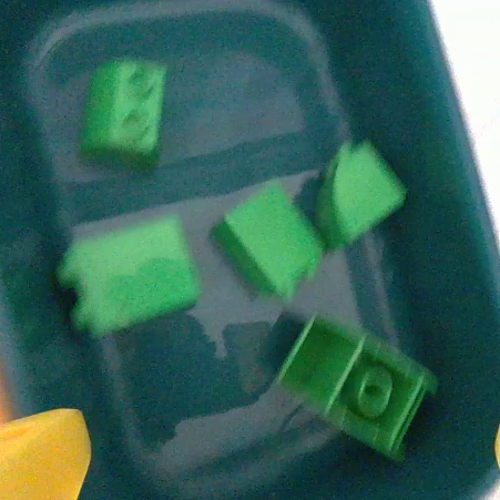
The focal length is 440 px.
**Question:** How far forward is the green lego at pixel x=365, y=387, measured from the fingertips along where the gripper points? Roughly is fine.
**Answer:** 6 cm.

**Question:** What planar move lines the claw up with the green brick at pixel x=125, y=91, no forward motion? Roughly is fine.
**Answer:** 6 cm to the left and 6 cm up.

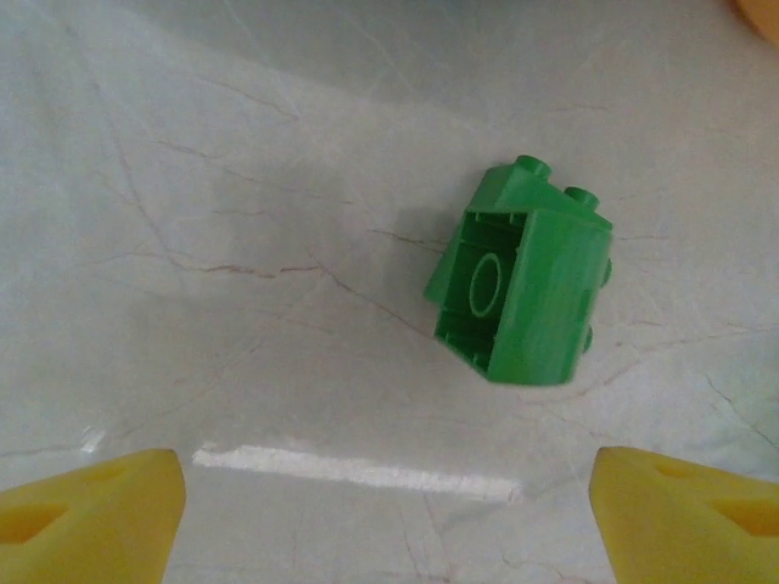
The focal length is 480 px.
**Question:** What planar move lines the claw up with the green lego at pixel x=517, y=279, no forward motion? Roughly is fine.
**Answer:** 2 cm to the right and 4 cm up.

